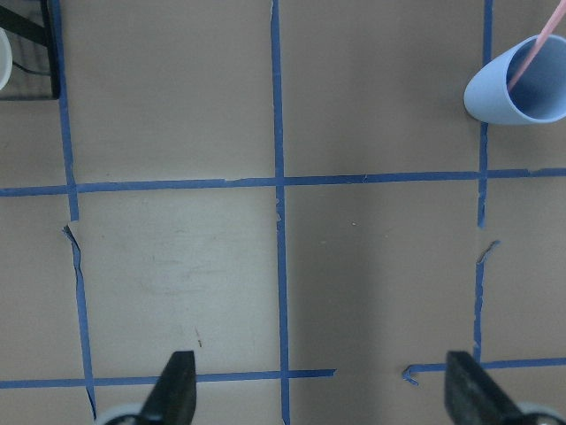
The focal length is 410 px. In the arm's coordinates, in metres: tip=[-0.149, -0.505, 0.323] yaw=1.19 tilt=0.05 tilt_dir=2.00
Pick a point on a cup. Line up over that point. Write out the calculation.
Cup: pixel (535, 101)
Going straight down, the gripper lands at: (288, 241)
Gap right in the picture ~ 0.263 m
Gap up in the picture ~ 0.150 m
Picture right, in the arm's axes = (cos(yaw), sin(yaw)) = (cos(1.19), sin(1.19)) = (0.372, 0.928)
Picture up, in the arm's axes = (-sin(yaw), cos(yaw)) = (-0.928, 0.372)
Move = gap right * picture right + gap up * picture up = 0.263 * (0.372, 0.928) + 0.150 * (-0.928, 0.372) = (-0.041, 0.300) m
Goal = tip + move = (-0.149, -0.505) + (-0.041, 0.300) = (-0.190, -0.205) m
Length of the move = sqrt((-0.041)**2 + 0.300**2) = 0.303 m
Lined up before moving (within 0.02 m)? 0.303 >= 0.02, so no
